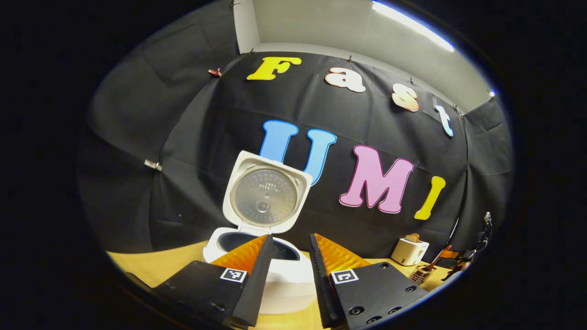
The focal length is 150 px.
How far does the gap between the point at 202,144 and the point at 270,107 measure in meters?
0.42

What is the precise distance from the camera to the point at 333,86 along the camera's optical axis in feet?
2.15

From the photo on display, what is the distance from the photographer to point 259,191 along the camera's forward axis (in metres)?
0.40

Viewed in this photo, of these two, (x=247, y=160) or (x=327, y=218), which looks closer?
(x=247, y=160)

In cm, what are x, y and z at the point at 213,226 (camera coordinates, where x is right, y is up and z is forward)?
(-41.9, -34.4, 62.4)

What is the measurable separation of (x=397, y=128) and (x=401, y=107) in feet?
0.57

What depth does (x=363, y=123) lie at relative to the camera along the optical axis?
2.014ft

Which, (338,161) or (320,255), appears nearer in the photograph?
(320,255)

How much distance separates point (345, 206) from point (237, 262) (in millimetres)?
597

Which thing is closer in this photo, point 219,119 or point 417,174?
point 417,174

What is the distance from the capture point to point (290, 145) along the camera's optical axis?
0.63m

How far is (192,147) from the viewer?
2.074 ft

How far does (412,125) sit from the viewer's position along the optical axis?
0.58 m

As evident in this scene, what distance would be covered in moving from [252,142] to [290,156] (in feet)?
0.64

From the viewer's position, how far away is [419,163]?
0.56 metres

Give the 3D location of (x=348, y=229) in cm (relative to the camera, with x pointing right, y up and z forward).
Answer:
(25.8, -32.6, 60.1)

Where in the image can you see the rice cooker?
(284, 271)

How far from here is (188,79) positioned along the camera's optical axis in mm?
503
